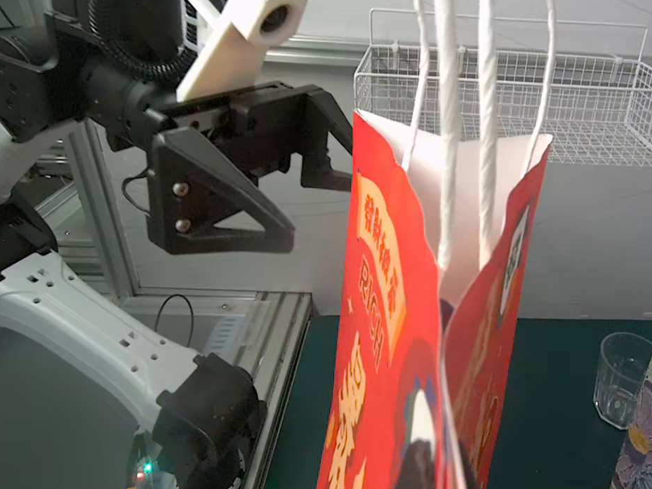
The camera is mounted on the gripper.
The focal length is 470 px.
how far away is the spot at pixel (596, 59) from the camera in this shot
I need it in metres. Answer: I'd say 0.55 m.
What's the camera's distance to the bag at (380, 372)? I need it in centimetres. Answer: The camera is 14 cm from the bag at (380, 372).
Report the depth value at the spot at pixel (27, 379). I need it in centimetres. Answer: 74 cm.
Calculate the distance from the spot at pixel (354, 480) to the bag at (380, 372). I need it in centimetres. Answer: I'd say 4 cm.
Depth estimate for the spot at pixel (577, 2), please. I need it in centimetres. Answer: It's 54 cm away.
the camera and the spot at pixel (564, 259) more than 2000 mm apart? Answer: nope
